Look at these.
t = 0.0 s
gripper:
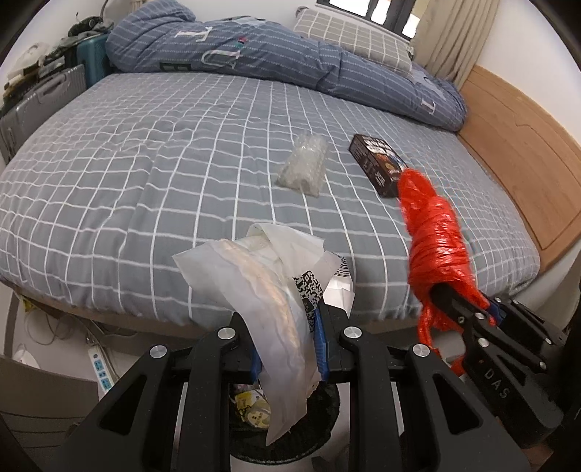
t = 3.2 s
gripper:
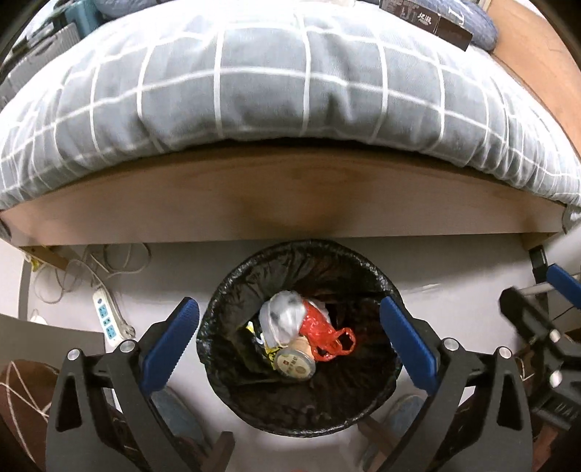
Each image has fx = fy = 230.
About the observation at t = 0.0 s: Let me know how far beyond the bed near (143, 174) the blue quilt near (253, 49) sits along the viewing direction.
I'd say 0.345 metres.
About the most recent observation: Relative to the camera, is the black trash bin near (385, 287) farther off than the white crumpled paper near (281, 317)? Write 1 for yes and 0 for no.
0
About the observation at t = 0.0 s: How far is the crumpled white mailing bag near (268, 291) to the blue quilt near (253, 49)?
roughly 0.907 metres
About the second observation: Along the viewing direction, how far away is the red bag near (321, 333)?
Maybe 0.391 metres.
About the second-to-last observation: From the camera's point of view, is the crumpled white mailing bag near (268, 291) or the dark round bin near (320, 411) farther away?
The dark round bin, by depth.
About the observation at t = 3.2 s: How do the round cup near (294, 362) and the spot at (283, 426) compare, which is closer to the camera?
Going with the spot at (283, 426).
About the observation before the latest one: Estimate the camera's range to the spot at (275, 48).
0.623 metres from the camera.
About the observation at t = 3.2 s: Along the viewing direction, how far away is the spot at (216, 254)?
Maybe 0.561 metres.
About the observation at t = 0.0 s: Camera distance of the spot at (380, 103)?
Depth: 0.820 metres.
